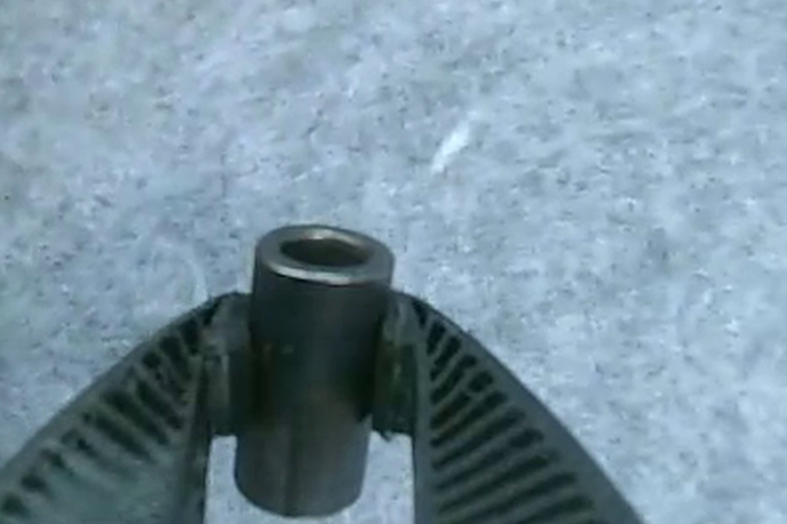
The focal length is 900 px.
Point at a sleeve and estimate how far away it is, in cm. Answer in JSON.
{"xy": [305, 419], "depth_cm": 11.7}
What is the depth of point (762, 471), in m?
0.152
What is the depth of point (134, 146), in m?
0.178
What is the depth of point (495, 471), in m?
0.091
